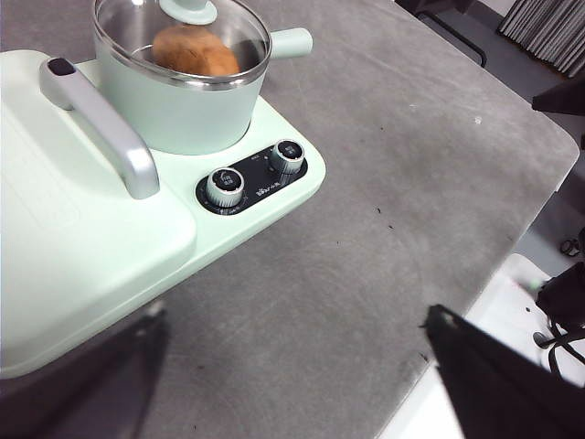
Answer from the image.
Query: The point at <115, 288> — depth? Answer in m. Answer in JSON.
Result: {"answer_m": 0.286}
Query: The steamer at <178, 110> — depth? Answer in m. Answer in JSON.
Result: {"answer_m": 0.359}
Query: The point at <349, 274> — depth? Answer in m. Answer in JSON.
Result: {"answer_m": 0.453}
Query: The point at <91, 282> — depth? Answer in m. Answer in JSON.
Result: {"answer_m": 0.278}
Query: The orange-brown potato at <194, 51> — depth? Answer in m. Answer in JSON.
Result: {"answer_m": 0.370}
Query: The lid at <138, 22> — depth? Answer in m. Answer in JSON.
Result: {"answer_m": 0.385}
